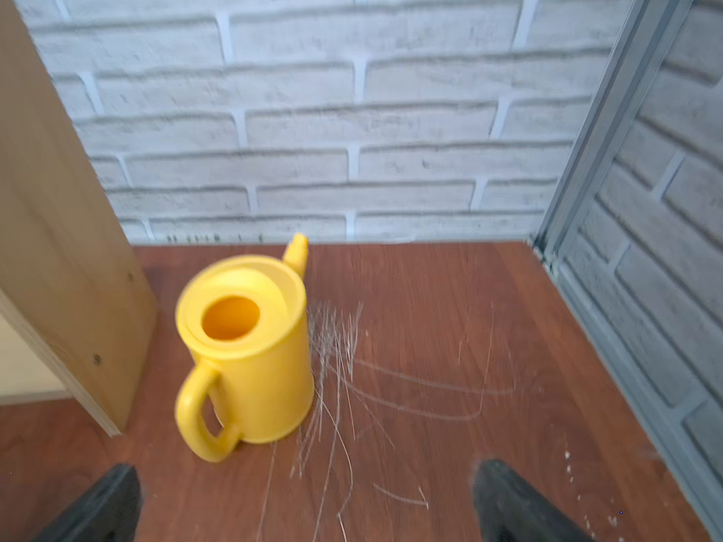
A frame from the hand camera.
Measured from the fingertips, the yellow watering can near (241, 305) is 19.0 cm away.
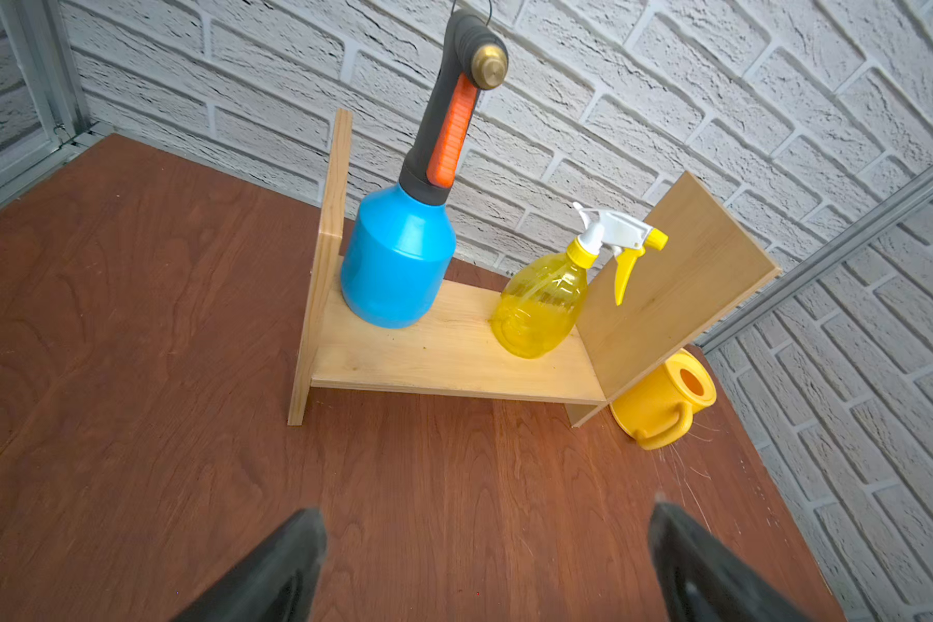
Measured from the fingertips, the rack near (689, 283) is 35.7 cm away.
